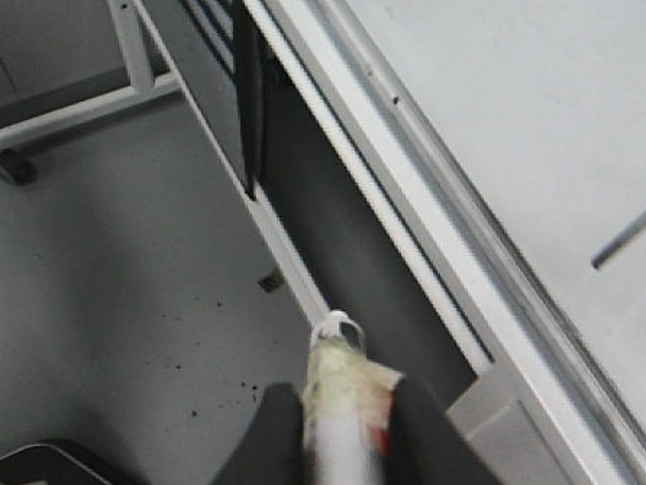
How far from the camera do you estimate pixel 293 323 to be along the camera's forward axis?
1148mm

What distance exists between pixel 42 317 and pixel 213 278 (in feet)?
0.88

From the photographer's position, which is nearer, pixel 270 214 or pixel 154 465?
pixel 270 214

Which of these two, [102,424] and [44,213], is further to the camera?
[44,213]

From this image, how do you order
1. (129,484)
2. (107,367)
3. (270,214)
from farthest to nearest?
1. (107,367)
2. (129,484)
3. (270,214)

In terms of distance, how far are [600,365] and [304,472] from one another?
0.20 metres

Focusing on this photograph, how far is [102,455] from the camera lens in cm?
103.9

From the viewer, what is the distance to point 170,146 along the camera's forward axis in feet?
4.21

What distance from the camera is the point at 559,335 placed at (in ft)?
0.90

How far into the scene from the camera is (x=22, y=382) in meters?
1.08

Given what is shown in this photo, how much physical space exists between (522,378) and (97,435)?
874 mm

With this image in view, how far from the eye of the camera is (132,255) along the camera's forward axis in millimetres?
1189

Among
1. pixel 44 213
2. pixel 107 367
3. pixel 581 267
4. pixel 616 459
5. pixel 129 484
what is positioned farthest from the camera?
pixel 44 213

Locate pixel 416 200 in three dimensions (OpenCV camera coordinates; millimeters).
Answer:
(46, -21, 350)

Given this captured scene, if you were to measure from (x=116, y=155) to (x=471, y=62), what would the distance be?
1.10 meters

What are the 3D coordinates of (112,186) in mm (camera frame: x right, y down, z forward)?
(-363, -97, 1243)

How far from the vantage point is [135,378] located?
1097mm

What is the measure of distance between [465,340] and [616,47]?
0.688 ft

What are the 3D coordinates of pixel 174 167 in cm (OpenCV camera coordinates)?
(-26.2, -13.3, 126.6)

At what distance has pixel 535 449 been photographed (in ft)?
1.18

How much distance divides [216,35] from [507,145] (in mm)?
366

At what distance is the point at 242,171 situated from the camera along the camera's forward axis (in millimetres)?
706

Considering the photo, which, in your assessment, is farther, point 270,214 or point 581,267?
point 270,214
